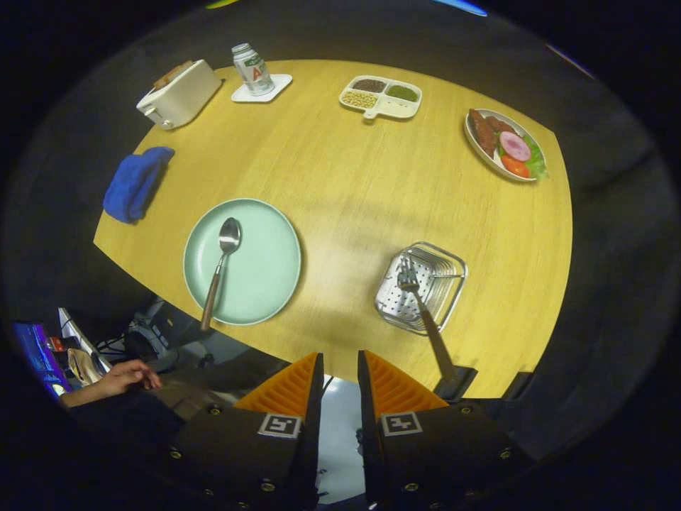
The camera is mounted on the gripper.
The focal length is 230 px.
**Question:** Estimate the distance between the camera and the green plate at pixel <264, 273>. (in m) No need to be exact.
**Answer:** 0.34 meters.

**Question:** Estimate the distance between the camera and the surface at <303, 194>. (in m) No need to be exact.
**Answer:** 0.36 meters.

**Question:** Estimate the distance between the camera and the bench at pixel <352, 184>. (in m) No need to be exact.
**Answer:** 0.36 meters.

